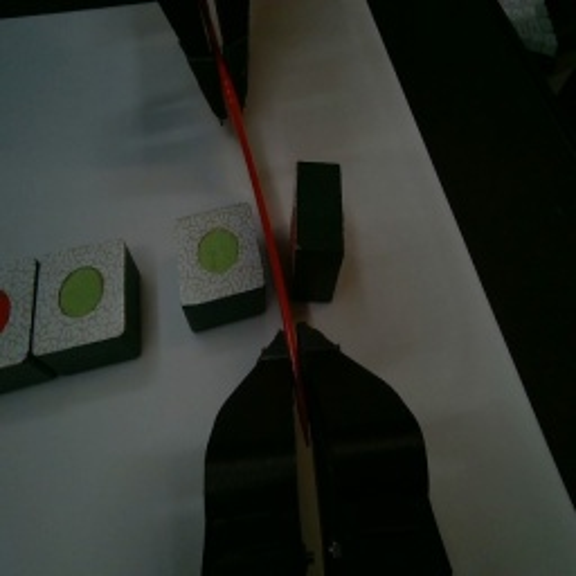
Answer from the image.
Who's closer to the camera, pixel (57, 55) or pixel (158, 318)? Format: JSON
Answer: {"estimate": "pixel (158, 318)"}
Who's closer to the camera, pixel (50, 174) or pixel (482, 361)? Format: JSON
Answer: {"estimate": "pixel (482, 361)"}
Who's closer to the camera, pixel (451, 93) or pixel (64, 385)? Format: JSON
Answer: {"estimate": "pixel (64, 385)"}
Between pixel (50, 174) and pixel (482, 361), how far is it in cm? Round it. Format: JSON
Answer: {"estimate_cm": 22}
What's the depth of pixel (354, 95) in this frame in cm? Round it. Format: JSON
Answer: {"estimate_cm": 20}
